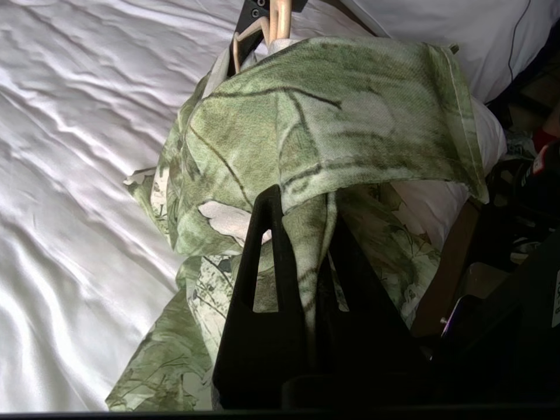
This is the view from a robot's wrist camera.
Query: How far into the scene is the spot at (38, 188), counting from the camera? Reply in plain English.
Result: I'd say 421 mm.
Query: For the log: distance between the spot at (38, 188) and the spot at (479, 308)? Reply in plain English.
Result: About 484 mm, straight-line.
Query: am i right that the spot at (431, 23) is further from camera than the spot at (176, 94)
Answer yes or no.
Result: Yes
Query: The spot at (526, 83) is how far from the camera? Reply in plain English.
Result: Roughly 1226 mm.
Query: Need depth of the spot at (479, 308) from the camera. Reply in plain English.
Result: 353 mm or so.
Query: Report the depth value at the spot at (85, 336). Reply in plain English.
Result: The spot at (85, 336) sits about 348 mm away.
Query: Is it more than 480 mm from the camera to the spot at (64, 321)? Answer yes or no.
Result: No
